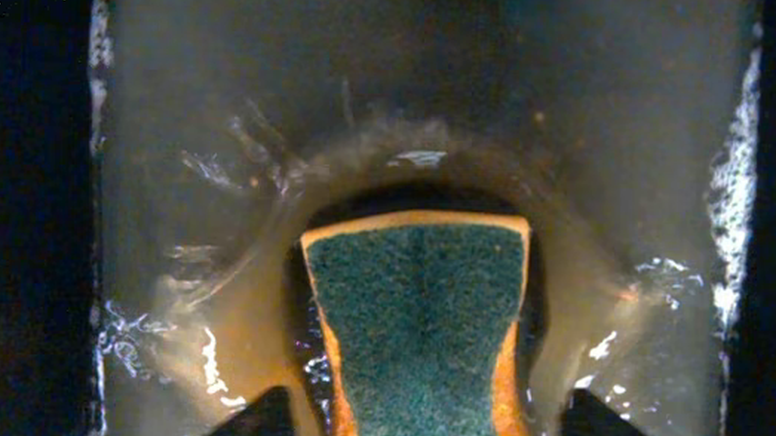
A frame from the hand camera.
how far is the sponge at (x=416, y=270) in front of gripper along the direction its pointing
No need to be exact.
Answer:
2 centimeters more.
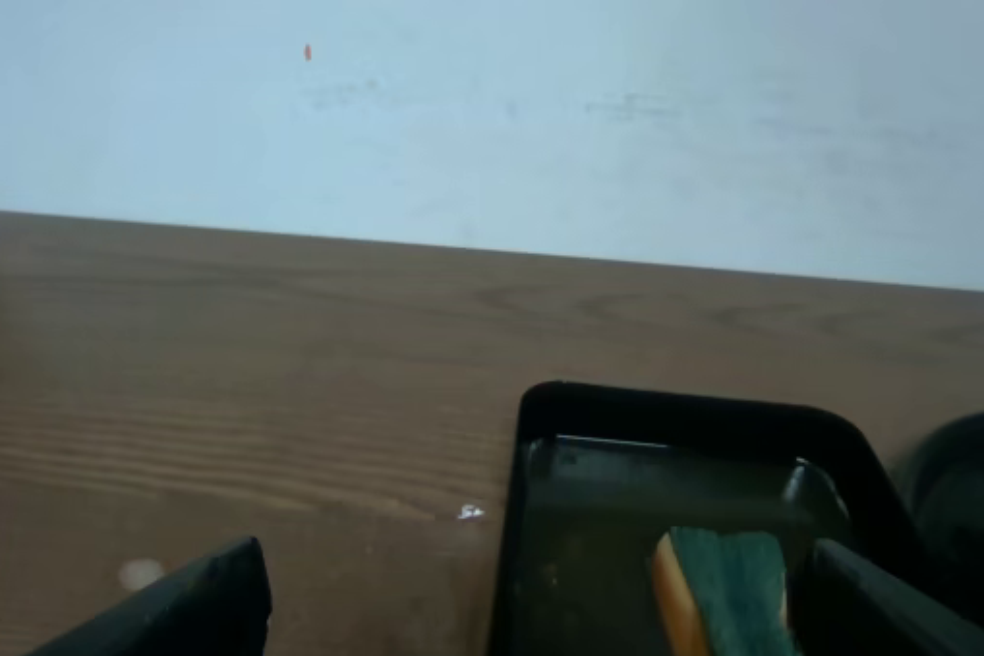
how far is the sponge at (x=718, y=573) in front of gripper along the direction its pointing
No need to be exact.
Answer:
12 centimeters more.
